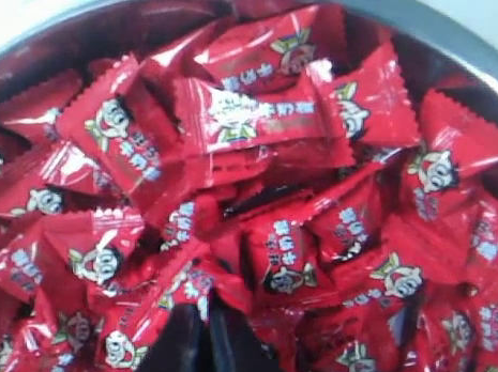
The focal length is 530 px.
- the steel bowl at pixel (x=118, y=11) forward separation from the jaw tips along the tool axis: 0.049 metres
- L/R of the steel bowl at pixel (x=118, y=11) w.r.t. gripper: Left
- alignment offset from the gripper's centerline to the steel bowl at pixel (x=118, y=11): Left: 0.023 metres, up: 0.070 metres
